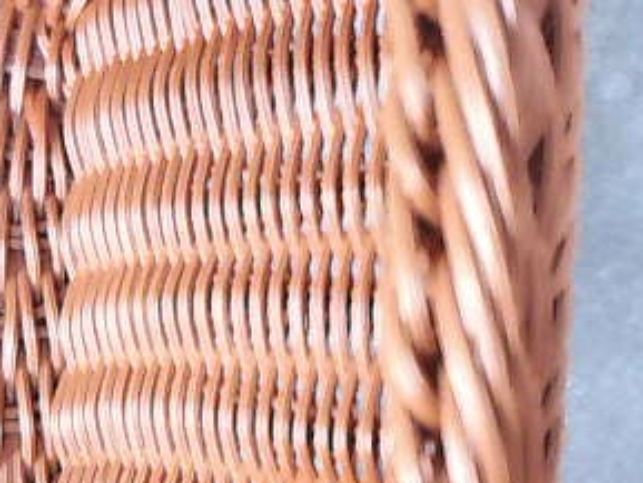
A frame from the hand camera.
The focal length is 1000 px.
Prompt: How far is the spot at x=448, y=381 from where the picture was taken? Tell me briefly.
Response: Somewhere near 10cm.

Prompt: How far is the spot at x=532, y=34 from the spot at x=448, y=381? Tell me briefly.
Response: 4cm or so.

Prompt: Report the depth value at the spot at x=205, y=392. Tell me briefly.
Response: Maybe 22cm.

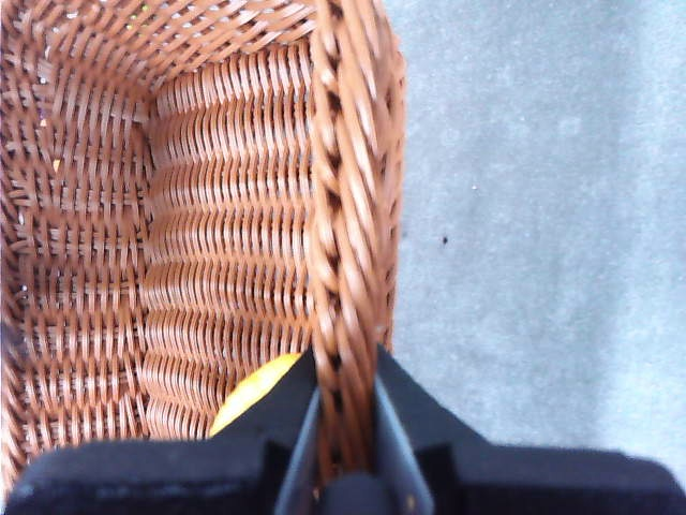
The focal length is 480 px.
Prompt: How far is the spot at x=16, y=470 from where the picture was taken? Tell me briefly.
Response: Somewhere near 21cm.

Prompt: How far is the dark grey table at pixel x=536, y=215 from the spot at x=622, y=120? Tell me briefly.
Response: 6cm or so.

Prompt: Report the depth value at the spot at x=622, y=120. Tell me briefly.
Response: Maybe 24cm.

